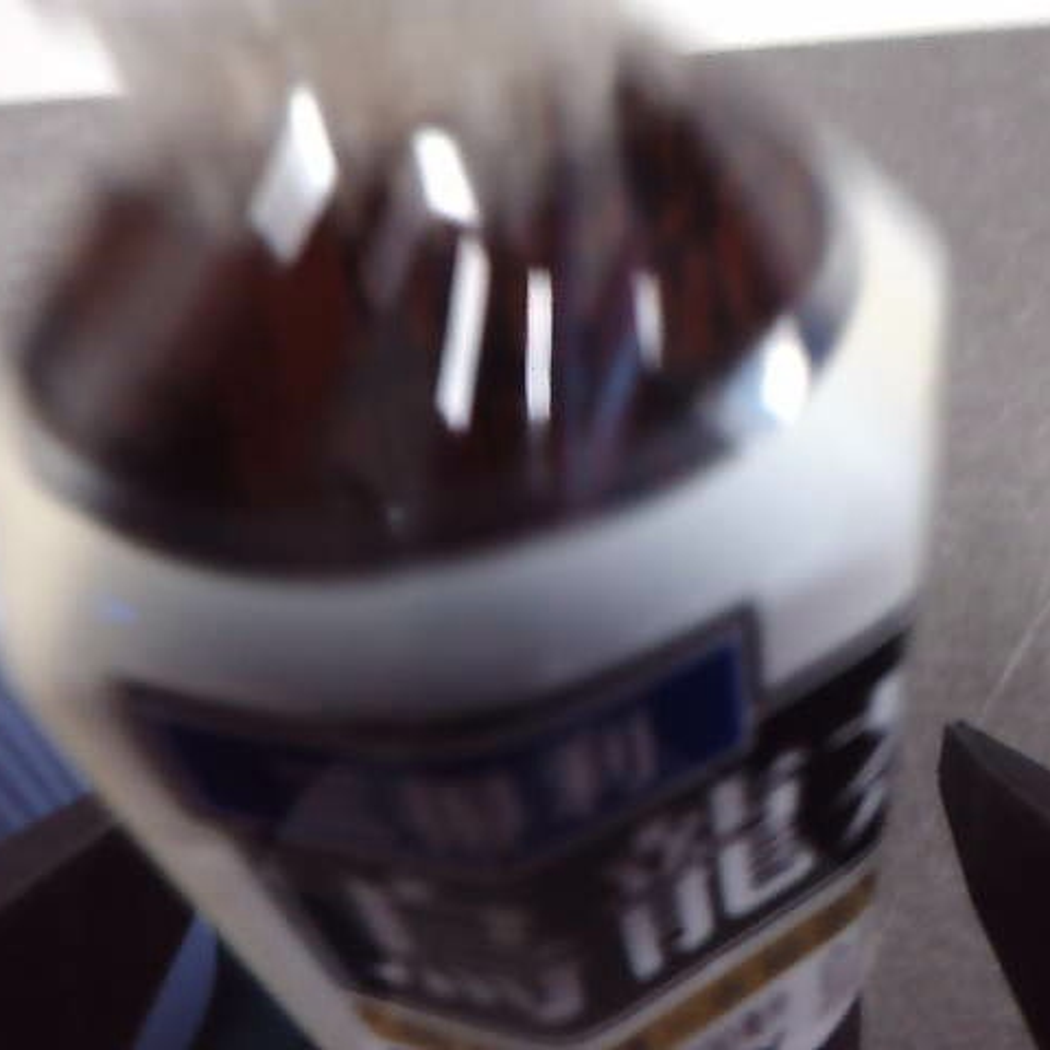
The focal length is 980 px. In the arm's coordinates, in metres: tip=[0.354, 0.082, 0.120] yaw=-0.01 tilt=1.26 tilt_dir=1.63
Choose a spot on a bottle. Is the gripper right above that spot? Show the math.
Bottle: at (486, 687)
Spot straight below the gripper: (592, 758)
Error right in the picture ~ -0.004 m
Error up in the picture ~ -0.016 m (measured in the arm's xy plane; from this camera angle, the point appears above the landing spot)
Picture right, in the arm's axes = (cos(yaw), sin(yaw)) = (cos(-0.01), sin(-0.01)) = (1.000, -0.010)
Picture up, in the arm's axes = (-sin(yaw), cos(yaw)) = (0.010, 1.000)
Move = error right * picture right + error up * picture up = -0.004 * (1.000, -0.010) + (-0.016) * (0.010, 1.000) = (-0.004, -0.016) m
New position = tip + move = (0.354, 0.082) + (-0.004, -0.016) = (0.350, 0.066) m
Length of the move = sqrt((-0.004)**2 + (-0.016)**2) = 0.016 m
Lined up (within 0.02 m)? 0.016 < 0.02, so yes
